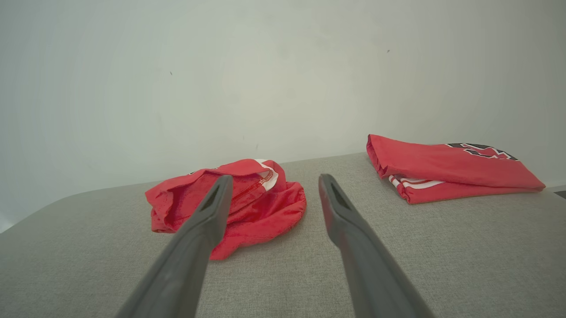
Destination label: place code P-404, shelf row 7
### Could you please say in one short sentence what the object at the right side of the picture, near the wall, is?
It is a folded piece of red fabric with black and white markings, possibly a garment.

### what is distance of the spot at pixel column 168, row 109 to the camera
62.4 centimetres

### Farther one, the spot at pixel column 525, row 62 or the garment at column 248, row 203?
the spot at pixel column 525, row 62

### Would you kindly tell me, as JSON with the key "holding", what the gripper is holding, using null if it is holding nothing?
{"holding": null}

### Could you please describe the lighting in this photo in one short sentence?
The lighting is soft and rather dim, with no harsh shadows.

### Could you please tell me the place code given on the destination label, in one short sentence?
The place code is P-404.

